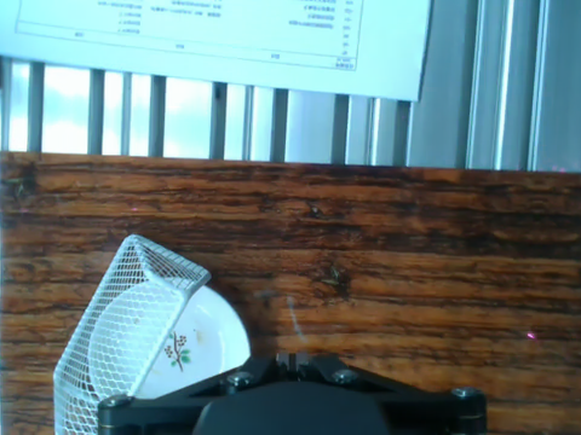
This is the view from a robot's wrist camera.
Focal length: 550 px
How far from the camera would you say the card near [228, 42] is? I need it in cm. Reply in plain English. From where the picture was taken, the card near [228, 42] is about 35.4 cm away.
please estimate depth for the plate near [203, 349]
I need it in cm. Reply in plain English. Looking through the camera, the plate near [203, 349] is about 36.3 cm away.
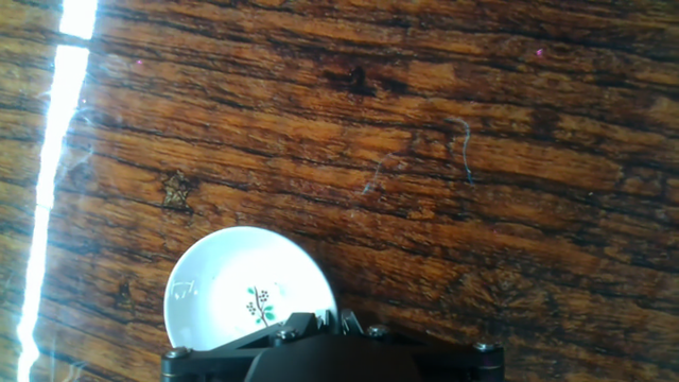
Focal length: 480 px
How far from the camera would you say the spot at pixel [59, 246] is? I need it in cm. Reply in plain English. From where the picture was taken, the spot at pixel [59, 246] is about 30.4 cm away.
please estimate depth for the plate near [228, 287]
I need it in cm. Reply in plain English. Looking through the camera, the plate near [228, 287] is about 24.0 cm away.
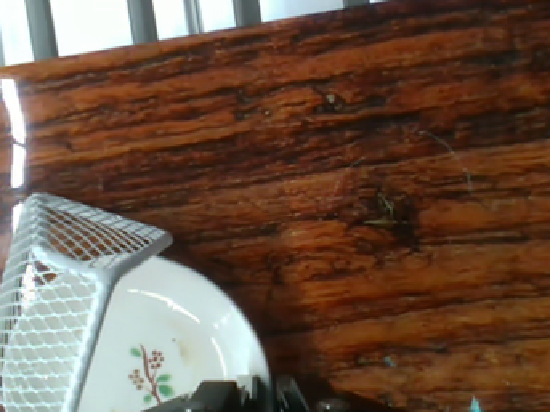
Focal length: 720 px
How far from the camera would you say the spot at pixel [547, 76] is? I need it in cm. Reply in plain English. From where the picture was taken, the spot at pixel [547, 76] is about 24.9 cm away.
please estimate depth for the plate near [183, 329]
I need it in cm. Reply in plain English. Looking through the camera, the plate near [183, 329] is about 25.9 cm away.
